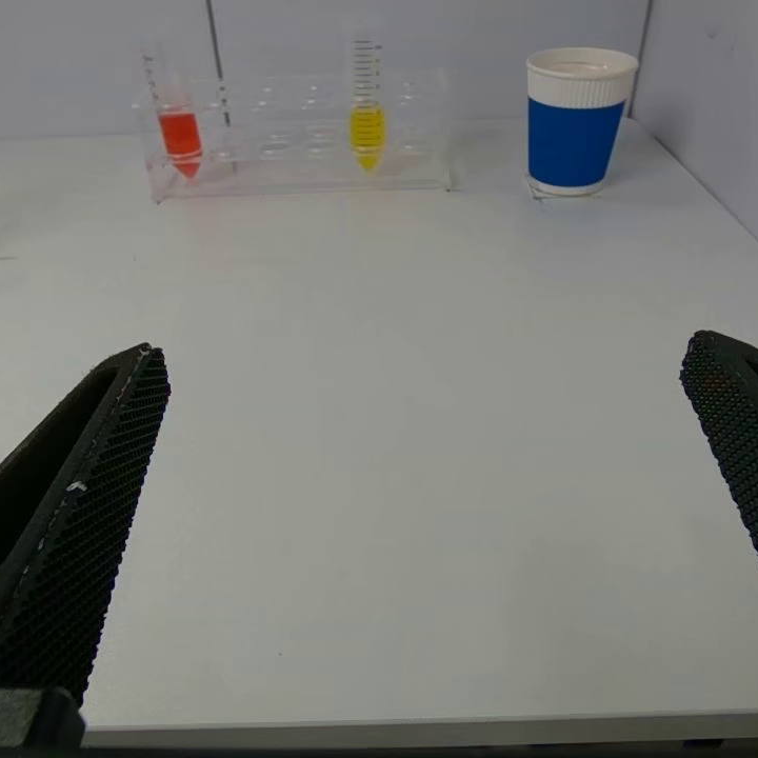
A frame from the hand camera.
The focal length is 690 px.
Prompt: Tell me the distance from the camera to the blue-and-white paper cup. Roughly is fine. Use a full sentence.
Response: The picture puts the blue-and-white paper cup at a depth of 46 centimeters.

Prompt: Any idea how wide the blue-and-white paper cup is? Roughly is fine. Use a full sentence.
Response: The width of the blue-and-white paper cup is 6 centimeters.

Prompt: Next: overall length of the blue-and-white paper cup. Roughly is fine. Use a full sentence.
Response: Physically, the blue-and-white paper cup is about 11 centimeters in length.

